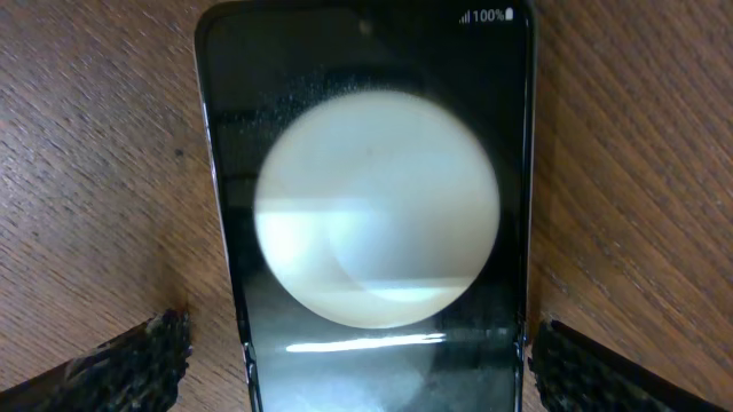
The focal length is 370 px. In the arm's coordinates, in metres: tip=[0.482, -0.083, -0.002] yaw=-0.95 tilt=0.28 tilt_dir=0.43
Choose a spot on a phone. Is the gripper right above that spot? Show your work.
Phone: at (347, 85)
Spot straight below the gripper: (362, 325)
Offset right in the picture ≈ -0.004 m
Offset up in the picture ≈ 0.063 m
Picture right, in the arm's axes = (cos(yaw), sin(yaw)) = (cos(-0.95), sin(-0.95)) = (0.582, -0.813)
Picture up, in the arm's axes = (-sin(yaw), cos(yaw)) = (0.813, 0.582)
Move = offset right · picture right + offset up · picture up = -0.004 · (0.582, -0.813) + 0.063 · (0.813, 0.582) = (0.049, 0.040) m
Target = tip + move = (0.482, -0.083) + (0.049, 0.040) = (0.531, -0.043) m
Length of the move = √(0.049² + 0.040²) = 0.063 m
Lined up (within 0.02 m)? 0.063 ≥ 0.02, so no
